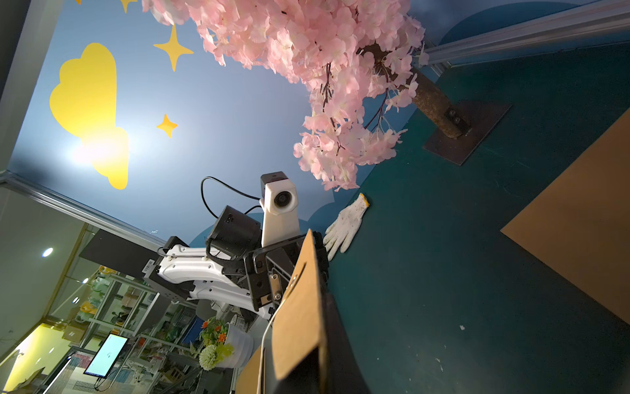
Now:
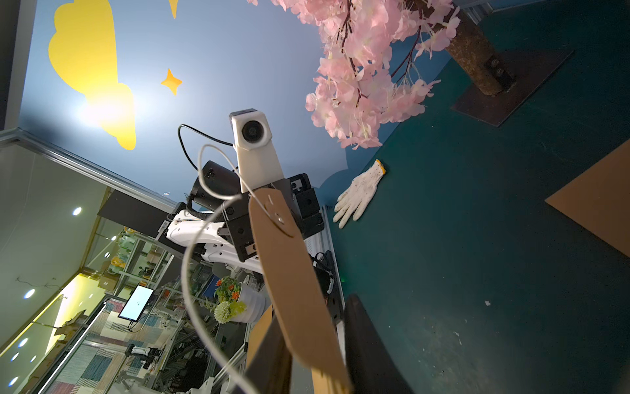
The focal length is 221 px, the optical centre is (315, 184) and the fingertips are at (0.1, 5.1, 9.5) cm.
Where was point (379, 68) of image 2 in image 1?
[354, 123]
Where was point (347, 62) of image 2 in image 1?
[327, 119]
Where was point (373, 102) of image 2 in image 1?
[351, 150]
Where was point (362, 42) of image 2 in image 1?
[339, 106]
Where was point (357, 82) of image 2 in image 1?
[336, 137]
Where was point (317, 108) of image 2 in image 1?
[303, 155]
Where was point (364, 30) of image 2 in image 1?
[340, 97]
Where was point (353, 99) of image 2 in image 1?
[334, 149]
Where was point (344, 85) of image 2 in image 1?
[325, 138]
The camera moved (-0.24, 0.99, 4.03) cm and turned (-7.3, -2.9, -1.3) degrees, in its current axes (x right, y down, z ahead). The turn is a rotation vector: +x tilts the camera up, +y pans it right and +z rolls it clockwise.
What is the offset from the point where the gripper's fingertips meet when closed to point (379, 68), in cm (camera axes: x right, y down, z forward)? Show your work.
Match in image 1: (354, 123)
Lens distortion: small, but non-square pixels can throw off triangulation
Estimated depth: about 27.4 cm
Right of the camera: about 7.9 cm
Down from the camera: about -13.3 cm
From the fingertips = (right, down, depth) - fingertips = (7.9, -13.3, 27.4) - (0.1, 5.1, 9.5) = (7.8, -18.4, 17.9) cm
Between the fingers? no
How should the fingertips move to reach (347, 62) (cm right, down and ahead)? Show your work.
Match in image 1: (327, 119)
Lens distortion: small, but non-square pixels can throw off triangulation
Estimated depth: about 26.9 cm
Right of the camera: about 3.8 cm
Down from the camera: about -13.8 cm
From the fingertips = (right, down, depth) - fingertips = (3.8, -13.8, 26.9) - (0.1, 5.1, 9.5) = (3.7, -18.9, 17.4) cm
Between the fingers? no
